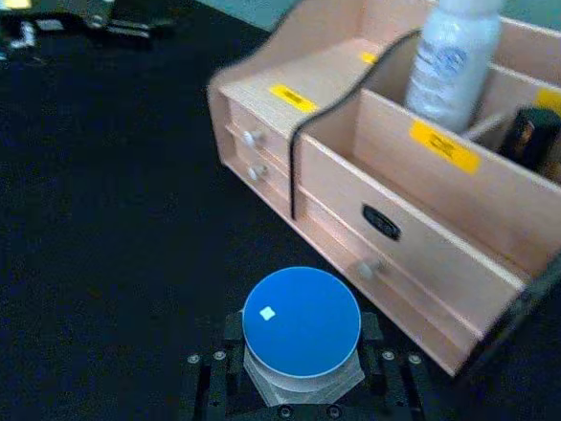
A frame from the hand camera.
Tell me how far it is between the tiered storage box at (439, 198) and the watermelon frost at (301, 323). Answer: about 6.3 in
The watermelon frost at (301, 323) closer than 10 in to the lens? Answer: yes
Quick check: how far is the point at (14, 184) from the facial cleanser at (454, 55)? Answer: about 15.8 in
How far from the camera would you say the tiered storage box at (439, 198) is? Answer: about 10.2 in
